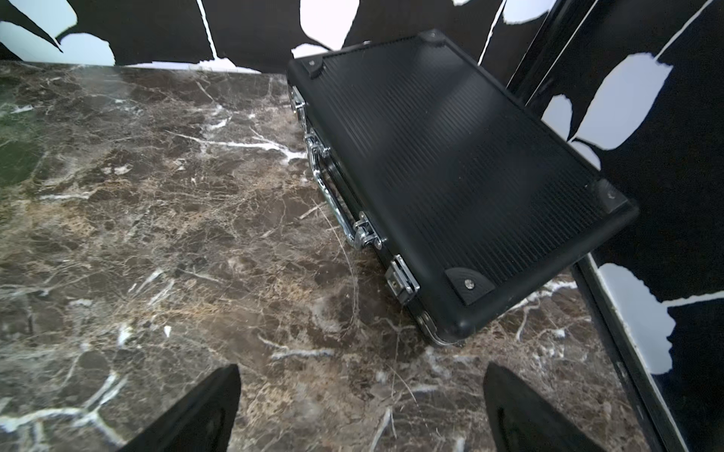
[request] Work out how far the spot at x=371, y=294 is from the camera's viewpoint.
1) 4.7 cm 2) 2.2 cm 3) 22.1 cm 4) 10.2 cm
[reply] 3)
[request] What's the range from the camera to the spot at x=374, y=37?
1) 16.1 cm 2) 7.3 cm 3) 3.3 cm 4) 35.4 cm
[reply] 4)
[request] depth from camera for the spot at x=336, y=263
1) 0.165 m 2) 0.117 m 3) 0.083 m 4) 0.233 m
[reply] 4)
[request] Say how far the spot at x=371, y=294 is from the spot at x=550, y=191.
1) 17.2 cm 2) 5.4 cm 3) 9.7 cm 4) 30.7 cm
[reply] 1)
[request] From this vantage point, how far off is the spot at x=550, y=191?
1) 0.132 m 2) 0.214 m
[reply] 2)
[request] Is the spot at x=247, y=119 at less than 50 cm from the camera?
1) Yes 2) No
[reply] 1)
